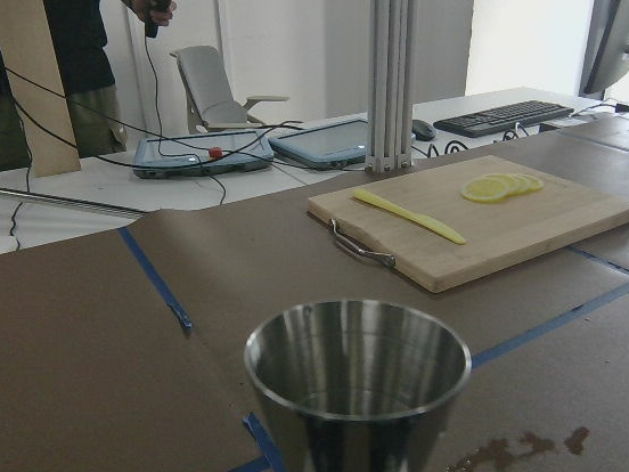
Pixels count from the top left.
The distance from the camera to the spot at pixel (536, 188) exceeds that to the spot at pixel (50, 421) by 13.9 in.
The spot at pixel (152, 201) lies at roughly 40.2 in from the camera.
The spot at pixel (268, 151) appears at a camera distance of 46.4 in.
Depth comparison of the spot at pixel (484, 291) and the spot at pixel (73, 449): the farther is the spot at pixel (484, 291).
